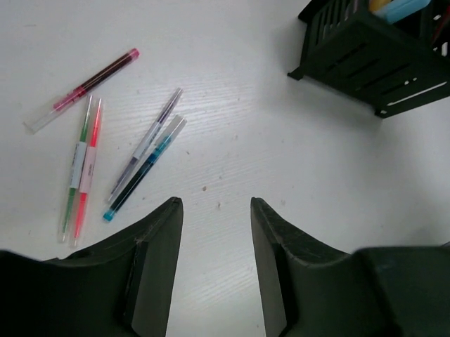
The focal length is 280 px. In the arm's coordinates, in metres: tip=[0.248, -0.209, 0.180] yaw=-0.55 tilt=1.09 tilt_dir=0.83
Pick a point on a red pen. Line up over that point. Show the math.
Red pen: pixel (91, 152)
Where the gripper would land: (170, 211)
Gap right in the image ≈ -0.085 m
Gap up in the image ≈ 0.060 m
Image right, in the arm's axes = (cos(yaw), sin(yaw)) = (cos(-0.55), sin(-0.55)) = (0.853, -0.523)
Image up, in the arm's axes = (-sin(yaw), cos(yaw)) = (0.523, 0.853)
Move = gap right × image right + gap up × image up = -0.085 × (0.853, -0.523) + 0.060 × (0.523, 0.853) = (-0.041, 0.096) m
Target = tip + move = (0.248, -0.209) + (-0.041, 0.096) = (0.207, -0.113) m
Distance to move = √((-0.041)² + 0.096²) = 0.104 m
Lined up to begin with (within 0.02 m)? 0.104 ≥ 0.02, so no
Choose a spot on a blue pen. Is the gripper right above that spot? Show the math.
Blue pen: pixel (177, 124)
Where the gripper would land: (170, 211)
Gap right in the image ≈ 0.005 m
Gap up in the image ≈ 0.101 m
Image right, in the arm's axes = (cos(yaw), sin(yaw)) = (cos(-0.55), sin(-0.55)) = (0.853, -0.523)
Image up, in the arm's axes = (-sin(yaw), cos(yaw)) = (0.523, 0.853)
Move = gap right × image right + gap up × image up = 0.005 × (0.853, -0.523) + 0.101 × (0.523, 0.853) = (0.057, 0.084) m
Target = tip + move = (0.248, -0.209) + (0.057, 0.084) = (0.305, -0.125) m
Distance to move = √(0.057² + 0.084²) = 0.102 m
Lined up (within 0.02 m)? 0.102 ≥ 0.02, so no
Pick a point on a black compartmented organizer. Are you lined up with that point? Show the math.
Black compartmented organizer: pixel (384, 64)
Where the gripper would land: (170, 211)
Gap right in the image ≈ 0.236 m
Gap up in the image ≈ 0.173 m
Image right, in the arm's axes = (cos(yaw), sin(yaw)) = (cos(-0.55), sin(-0.55)) = (0.853, -0.523)
Image up, in the arm's axes = (-sin(yaw), cos(yaw)) = (0.523, 0.853)
Move = gap right × image right + gap up × image up = 0.236 × (0.853, -0.523) + 0.173 × (0.523, 0.853) = (0.292, 0.024) m
Target = tip + move = (0.248, -0.209) + (0.292, 0.024) = (0.540, -0.185) m
Distance to move = √(0.292² + 0.024²) = 0.293 m
Lined up (within 0.02 m)? 0.293 ≥ 0.02, so no
